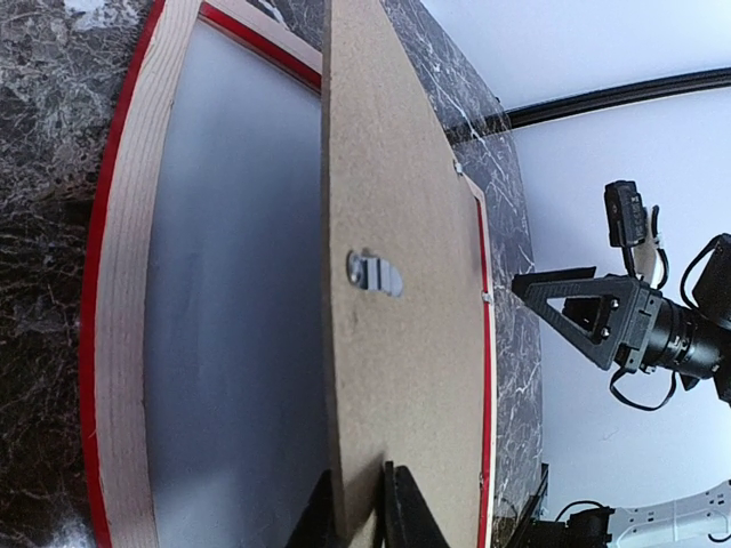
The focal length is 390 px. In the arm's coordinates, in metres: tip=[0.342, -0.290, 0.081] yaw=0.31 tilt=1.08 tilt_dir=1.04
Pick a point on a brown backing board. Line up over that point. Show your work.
Brown backing board: pixel (404, 368)
Where the gripper would land: (218, 444)
Offset right in the image: about 0.022 m
Offset up in the image: about 0.030 m
Image right, in the arm's axes = (cos(yaw), sin(yaw)) = (cos(0.31), sin(0.31)) = (0.952, 0.305)
Image up, in the arm's axes = (-sin(yaw), cos(yaw)) = (-0.305, 0.952)
Move = offset right * image right + offset up * image up = 0.022 * (0.952, 0.305) + 0.030 * (-0.305, 0.952) = (0.012, 0.035) m
Target = tip + move = (0.342, -0.290) + (0.012, 0.035) = (0.354, -0.255) m
Length of the move = sqrt(0.012^2 + 0.035^2) = 0.037 m
Lined up already (within 0.02 m)? 0.037 >= 0.02, so no
